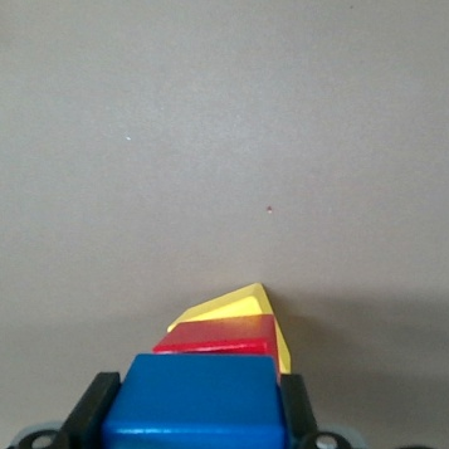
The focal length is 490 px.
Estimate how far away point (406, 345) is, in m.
0.282
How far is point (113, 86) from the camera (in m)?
0.298
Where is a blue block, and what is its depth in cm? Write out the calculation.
Location: (194, 428)
Edge pixels: (103, 438), (284, 438)
Apparent span = 284 - 103 = 181 px
Real span ≈ 4.7 cm
Depth = focal length * real span / apparent span = 490 * 4.7 / 181 = 12.7 cm
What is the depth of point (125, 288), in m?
0.301
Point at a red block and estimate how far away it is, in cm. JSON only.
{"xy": [249, 335], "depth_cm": 19.9}
